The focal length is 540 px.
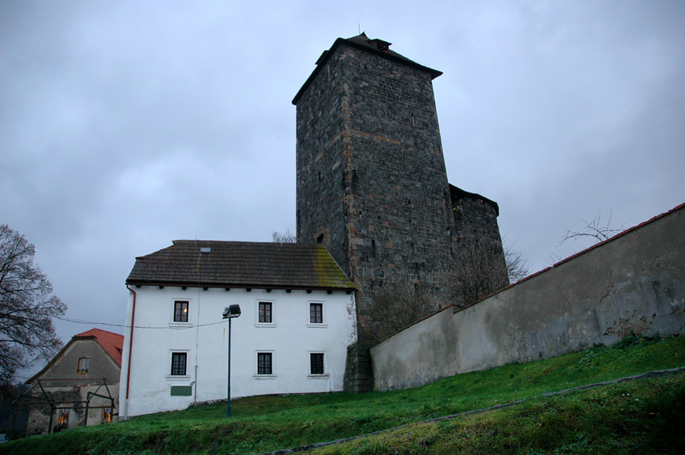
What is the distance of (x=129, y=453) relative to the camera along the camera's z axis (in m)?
11.2

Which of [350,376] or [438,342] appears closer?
[438,342]

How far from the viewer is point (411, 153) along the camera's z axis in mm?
27875

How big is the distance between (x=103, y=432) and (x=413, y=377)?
30.9 feet

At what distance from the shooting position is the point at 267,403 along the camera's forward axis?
64.2 ft

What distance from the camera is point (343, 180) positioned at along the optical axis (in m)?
25.8

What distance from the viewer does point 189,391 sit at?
20.4m

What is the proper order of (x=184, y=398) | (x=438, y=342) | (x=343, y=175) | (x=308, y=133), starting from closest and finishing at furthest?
(x=438, y=342) < (x=184, y=398) < (x=343, y=175) < (x=308, y=133)

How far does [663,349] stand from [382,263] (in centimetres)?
1633

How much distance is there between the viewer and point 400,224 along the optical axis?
85.1ft

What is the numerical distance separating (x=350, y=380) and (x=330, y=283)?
418 cm

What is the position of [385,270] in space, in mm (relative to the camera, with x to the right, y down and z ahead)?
(1977, 1996, 24594)

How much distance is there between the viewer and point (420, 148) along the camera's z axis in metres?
28.3

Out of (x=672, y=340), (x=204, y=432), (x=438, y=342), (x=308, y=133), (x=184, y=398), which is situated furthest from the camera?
(x=308, y=133)

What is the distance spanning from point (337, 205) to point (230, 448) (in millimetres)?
16887

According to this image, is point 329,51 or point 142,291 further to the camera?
point 329,51

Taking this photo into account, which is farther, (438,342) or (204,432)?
(438,342)

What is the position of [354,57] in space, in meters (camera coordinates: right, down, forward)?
(0.66, -8.94, 28.20)

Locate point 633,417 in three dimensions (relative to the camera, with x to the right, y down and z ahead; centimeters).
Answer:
(333, 217, 612)

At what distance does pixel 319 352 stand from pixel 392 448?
615 inches

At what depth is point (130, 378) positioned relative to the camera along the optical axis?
789 inches

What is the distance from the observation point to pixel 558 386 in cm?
905

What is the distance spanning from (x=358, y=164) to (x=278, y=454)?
18867mm
